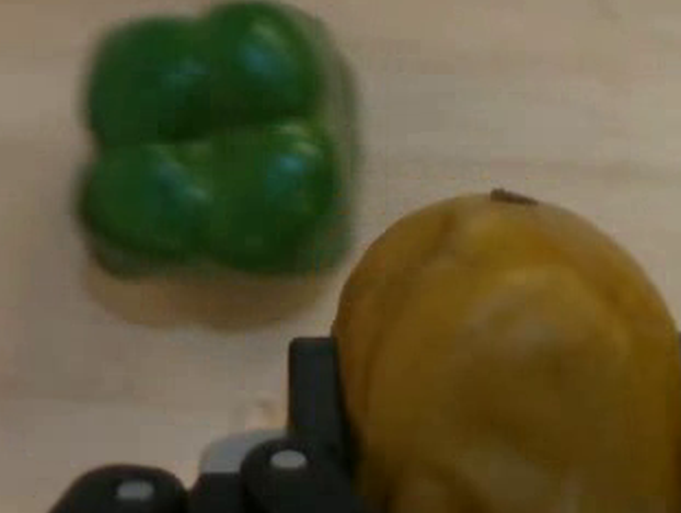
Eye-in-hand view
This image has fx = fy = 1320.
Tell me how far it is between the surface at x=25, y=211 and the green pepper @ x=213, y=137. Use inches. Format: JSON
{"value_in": 3.9}

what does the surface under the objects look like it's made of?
It looks like pale wood.

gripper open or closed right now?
looks closed around an object

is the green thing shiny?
yes, it has glossy highlights

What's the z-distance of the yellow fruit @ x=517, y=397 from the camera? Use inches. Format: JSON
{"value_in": 5.8}

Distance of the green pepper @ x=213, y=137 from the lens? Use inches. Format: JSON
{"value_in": 11.4}

